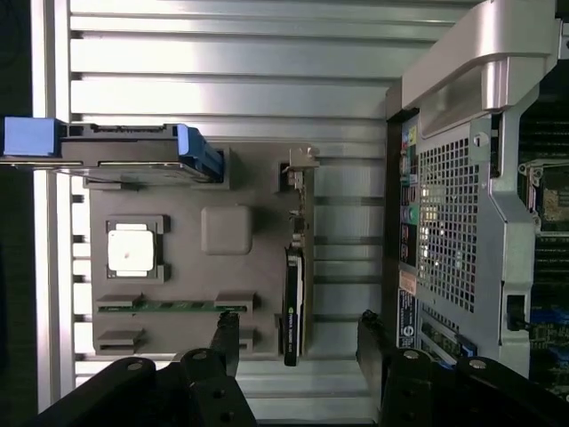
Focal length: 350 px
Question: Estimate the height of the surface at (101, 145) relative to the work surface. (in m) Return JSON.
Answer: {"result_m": 0.157}

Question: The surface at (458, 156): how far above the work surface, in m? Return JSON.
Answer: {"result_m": 0.120}

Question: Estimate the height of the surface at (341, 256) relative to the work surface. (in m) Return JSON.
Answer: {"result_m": 0.000}

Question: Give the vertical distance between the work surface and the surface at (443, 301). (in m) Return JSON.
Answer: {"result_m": 0.102}

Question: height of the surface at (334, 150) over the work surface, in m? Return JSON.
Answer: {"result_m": 0.000}

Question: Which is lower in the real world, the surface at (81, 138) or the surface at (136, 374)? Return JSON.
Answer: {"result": "surface at (81, 138)"}

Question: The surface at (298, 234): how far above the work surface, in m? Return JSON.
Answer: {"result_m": 0.078}

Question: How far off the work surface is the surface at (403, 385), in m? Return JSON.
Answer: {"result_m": 0.266}

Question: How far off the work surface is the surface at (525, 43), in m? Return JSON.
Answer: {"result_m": 0.168}

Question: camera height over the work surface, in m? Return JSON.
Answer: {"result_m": 0.350}

